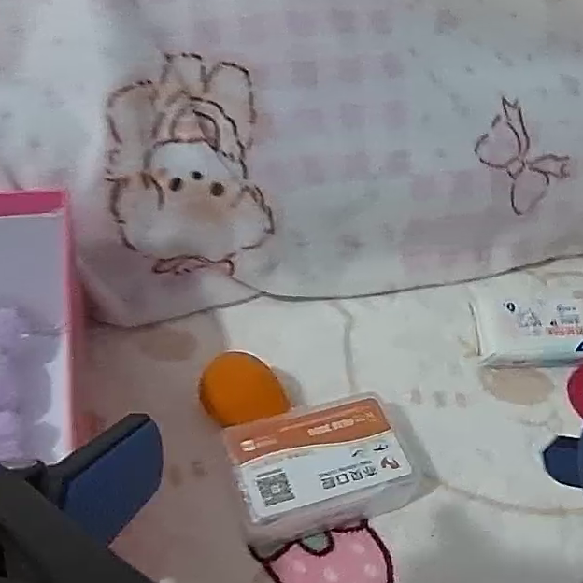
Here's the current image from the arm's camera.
Can you tell me if the orange-and-white card box near [324, 466] is right or left of the white tissue pack near [534, 331] in this shot?
left
Is a gripper opening of 2 cm wide enough to fit around the orange ball near [242, 387]? Write 1 for yes and 0 for no.
0
Moving the white tissue pack near [534, 331] toward the orange ball near [242, 387]: is that a move to the left or to the right in this view?
left
in the photo, does the white tissue pack near [534, 331] have to go down or up to get to the orange-and-white card box near [324, 466]?
down
